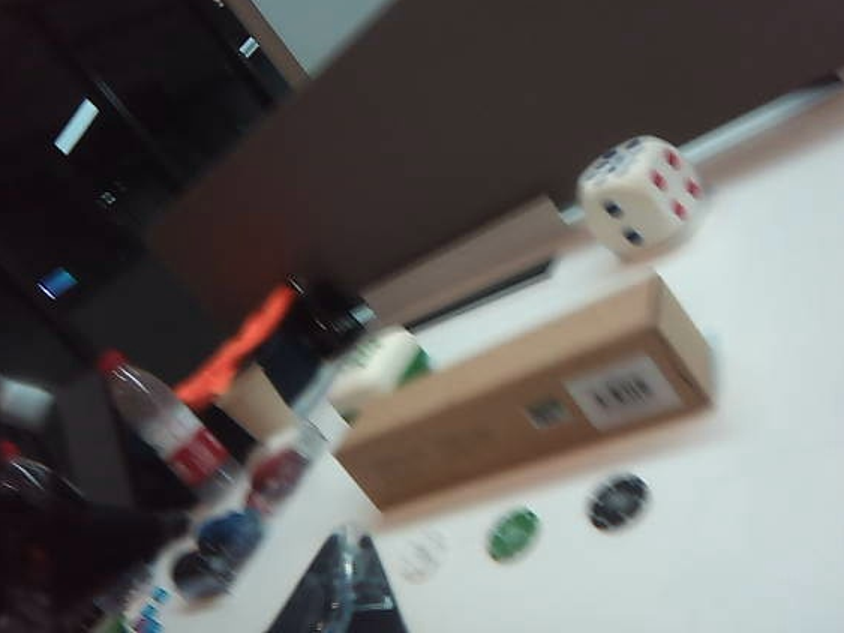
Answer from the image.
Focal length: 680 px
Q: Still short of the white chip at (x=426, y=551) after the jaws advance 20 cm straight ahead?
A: yes
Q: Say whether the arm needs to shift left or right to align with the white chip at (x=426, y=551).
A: right
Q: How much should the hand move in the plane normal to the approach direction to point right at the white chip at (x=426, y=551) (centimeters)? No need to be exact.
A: right 1 cm, down 34 cm
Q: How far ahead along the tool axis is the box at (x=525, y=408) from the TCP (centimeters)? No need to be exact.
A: 29 cm
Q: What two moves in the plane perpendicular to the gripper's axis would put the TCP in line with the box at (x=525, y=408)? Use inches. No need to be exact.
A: right 3 in, down 10 in
